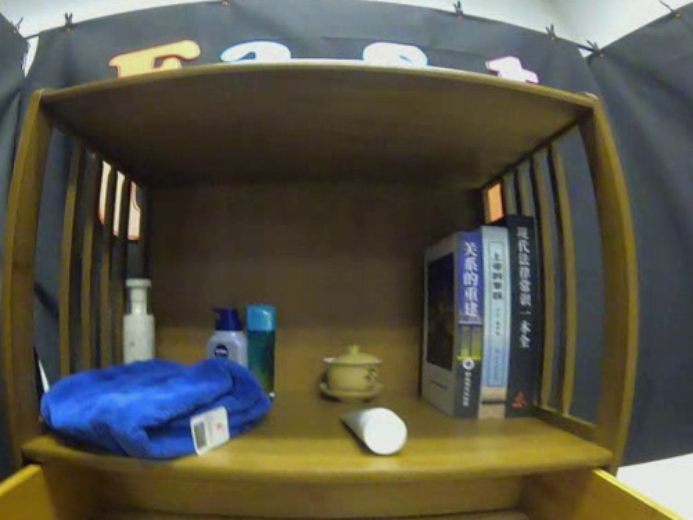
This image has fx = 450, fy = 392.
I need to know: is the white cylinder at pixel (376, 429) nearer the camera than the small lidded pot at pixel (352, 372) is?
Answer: Yes
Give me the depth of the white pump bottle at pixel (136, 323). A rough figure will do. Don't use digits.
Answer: Fifty-six centimetres
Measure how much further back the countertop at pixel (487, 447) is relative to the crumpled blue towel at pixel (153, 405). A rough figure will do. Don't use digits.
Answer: Seven centimetres
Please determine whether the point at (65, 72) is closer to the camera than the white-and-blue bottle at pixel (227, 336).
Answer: No
